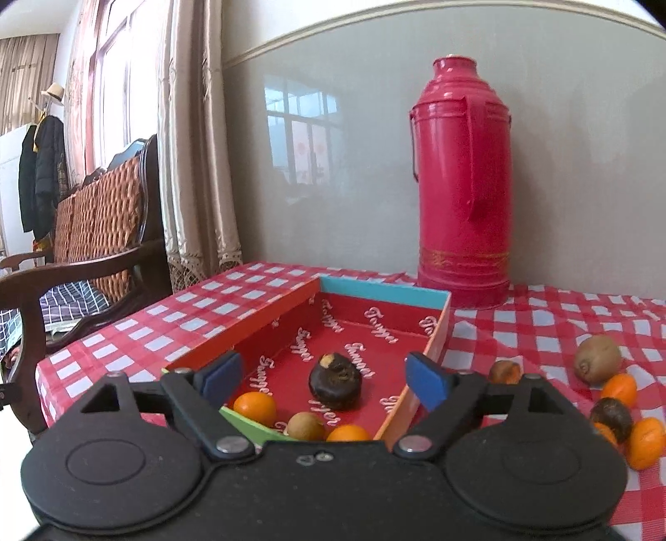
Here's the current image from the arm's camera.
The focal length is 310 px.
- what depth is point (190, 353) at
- ~22.9 centimeters.
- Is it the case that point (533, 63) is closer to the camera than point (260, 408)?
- No.
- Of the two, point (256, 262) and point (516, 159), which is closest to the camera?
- Point (516, 159).
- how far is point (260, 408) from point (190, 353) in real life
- ~7.3 centimeters.
